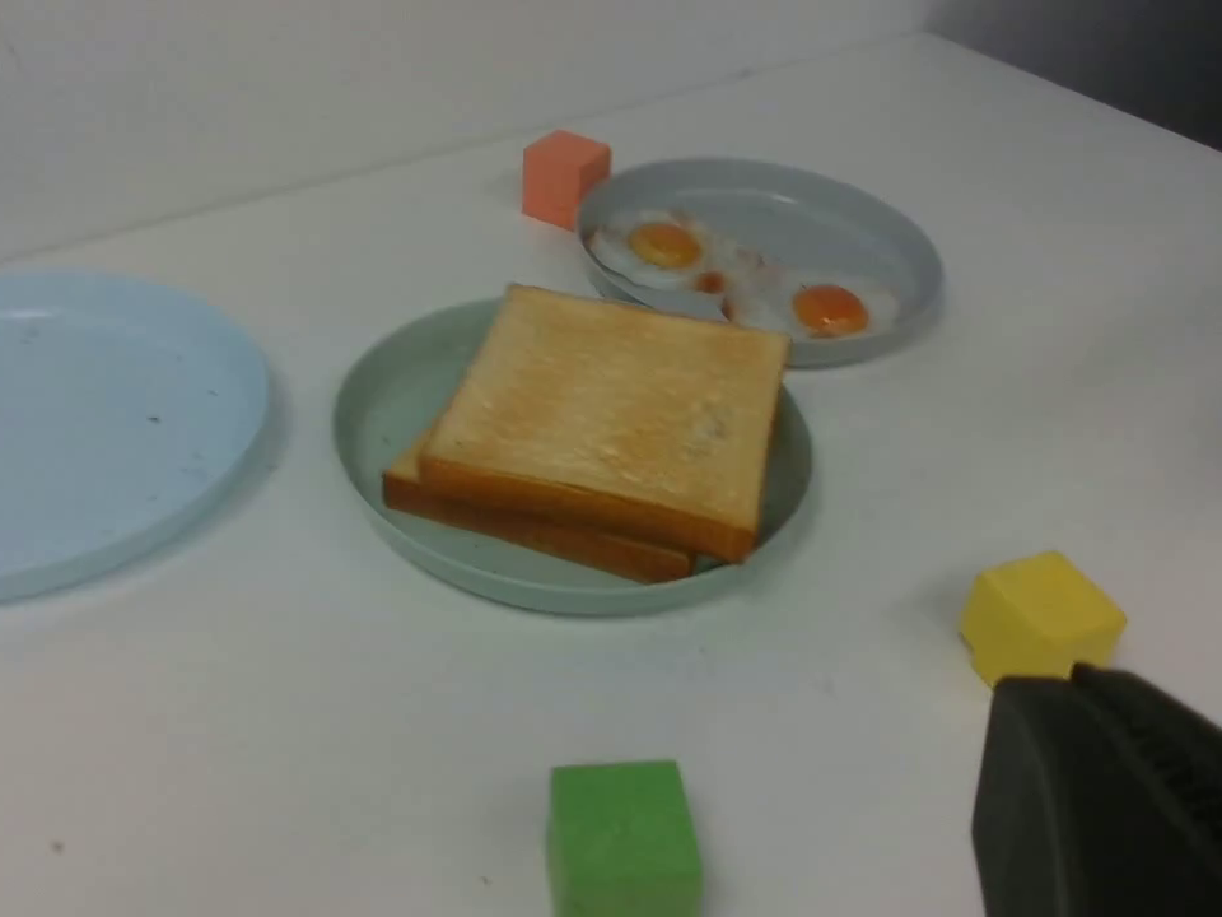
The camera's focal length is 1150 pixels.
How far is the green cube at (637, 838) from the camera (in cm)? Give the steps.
Actual size ≈ 3.7 cm
Edge pixels: (546, 838), (696, 838)
Apparent size = 696 - 546 = 150 px
Distance = focal length · actual size / apparent size = 1150 · 3.7 / 150 = 28.4 cm
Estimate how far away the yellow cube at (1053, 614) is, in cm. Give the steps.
Actual size ≈ 4.9 cm
Edge pixels: (962, 639), (1112, 598)
Apparent size = √((1112 - 962)² + (639 - 598)²) = 156 px
Distance = focal length · actual size / apparent size = 1150 · 4.9 / 156 = 36.1 cm
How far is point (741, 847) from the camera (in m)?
0.325
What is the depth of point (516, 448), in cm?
38.3
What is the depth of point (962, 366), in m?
0.537
